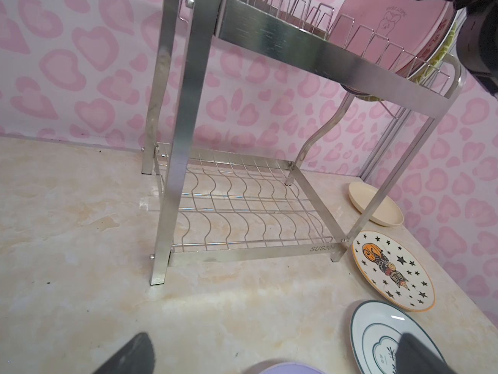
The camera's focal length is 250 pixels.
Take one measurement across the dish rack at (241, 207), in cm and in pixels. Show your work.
True size ≈ 49.1 cm
Edge pixels: (146, 121), (412, 158)
Apparent size = √((412 - 146)² + (158 - 121)²) = 269 px
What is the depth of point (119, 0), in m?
0.465
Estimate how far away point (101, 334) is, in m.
0.320
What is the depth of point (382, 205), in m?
0.865
